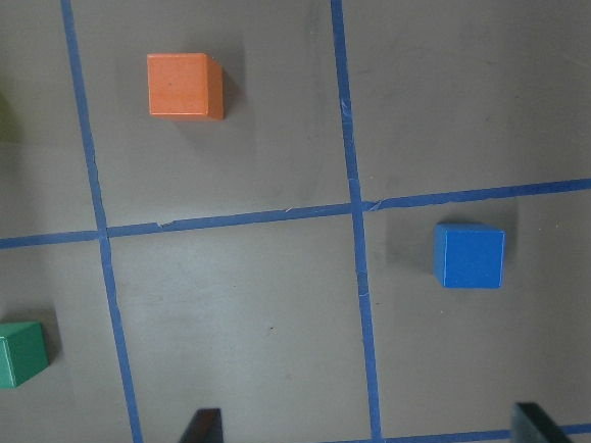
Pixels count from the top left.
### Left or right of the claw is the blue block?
right

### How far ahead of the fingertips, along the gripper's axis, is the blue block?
238 millimetres

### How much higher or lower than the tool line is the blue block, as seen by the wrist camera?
27 millimetres up

